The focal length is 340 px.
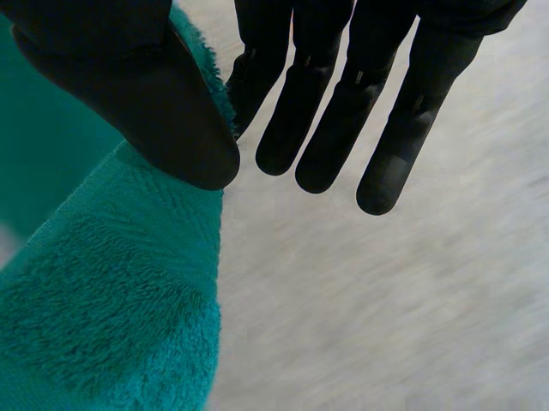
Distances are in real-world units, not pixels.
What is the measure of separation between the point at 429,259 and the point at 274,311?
24.8cm

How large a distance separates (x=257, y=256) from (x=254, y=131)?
0.645 feet

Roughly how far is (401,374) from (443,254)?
19.0 cm

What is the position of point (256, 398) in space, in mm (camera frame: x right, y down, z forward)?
(-23, 297, 507)

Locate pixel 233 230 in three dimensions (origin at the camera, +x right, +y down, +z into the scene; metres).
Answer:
(-0.059, 0.044, 0.527)

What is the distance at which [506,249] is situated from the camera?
506mm

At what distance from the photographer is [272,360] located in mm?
510

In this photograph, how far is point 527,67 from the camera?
1.750 feet

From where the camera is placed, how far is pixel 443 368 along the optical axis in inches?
19.46

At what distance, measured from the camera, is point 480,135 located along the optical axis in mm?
527

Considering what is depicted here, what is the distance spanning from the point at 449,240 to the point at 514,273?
106 mm

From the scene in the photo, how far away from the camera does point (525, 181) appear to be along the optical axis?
0.515m

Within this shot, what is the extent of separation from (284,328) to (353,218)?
0.650ft

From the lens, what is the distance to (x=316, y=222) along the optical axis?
52.3cm

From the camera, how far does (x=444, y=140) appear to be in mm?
529

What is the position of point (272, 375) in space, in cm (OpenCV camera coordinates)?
(0.1, 26.2, 50.8)

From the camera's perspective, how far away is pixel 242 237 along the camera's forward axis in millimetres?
526

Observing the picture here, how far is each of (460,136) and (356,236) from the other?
229 millimetres
